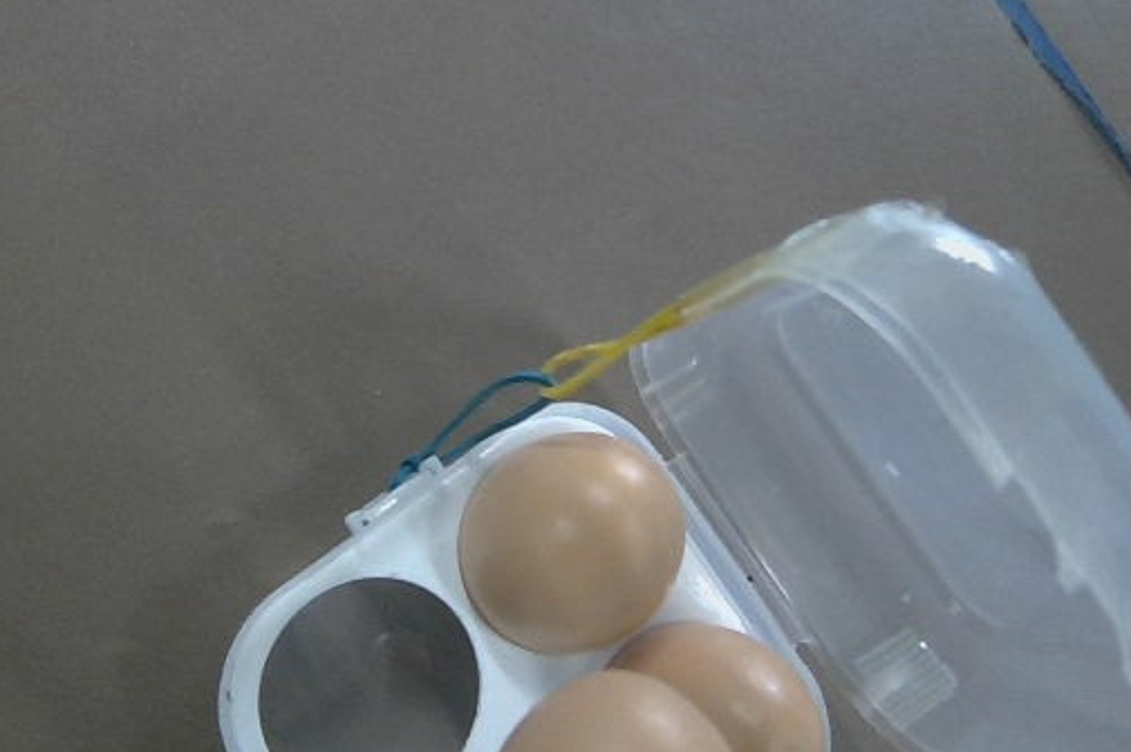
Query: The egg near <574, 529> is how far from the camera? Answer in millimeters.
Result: That's 193 mm.
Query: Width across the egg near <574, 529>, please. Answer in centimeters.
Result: I'd put it at 4.3 cm.
